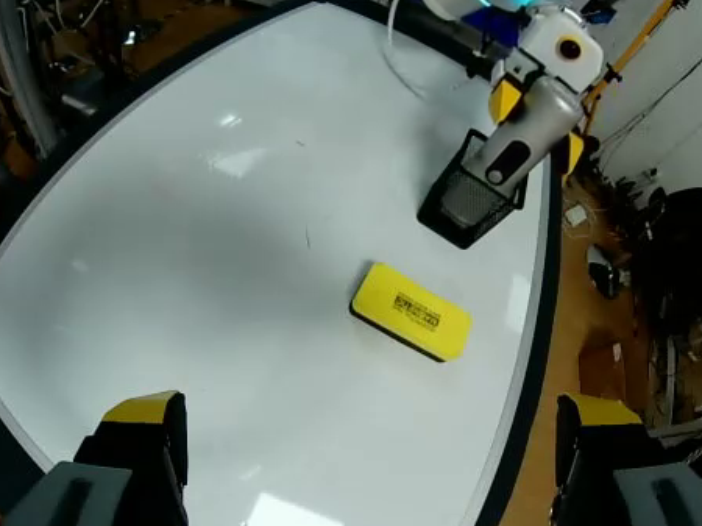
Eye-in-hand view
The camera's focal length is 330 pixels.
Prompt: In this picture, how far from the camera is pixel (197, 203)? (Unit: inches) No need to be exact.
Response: Roughly 12 inches

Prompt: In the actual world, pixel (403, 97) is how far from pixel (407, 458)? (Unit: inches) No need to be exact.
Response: Roughly 19 inches

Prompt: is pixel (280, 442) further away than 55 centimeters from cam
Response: No

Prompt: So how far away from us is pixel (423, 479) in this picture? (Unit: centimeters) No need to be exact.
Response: Roughly 25 centimeters

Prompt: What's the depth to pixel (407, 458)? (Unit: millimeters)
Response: Roughly 252 millimeters

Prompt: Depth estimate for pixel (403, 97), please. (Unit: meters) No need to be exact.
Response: Roughly 0.46 meters

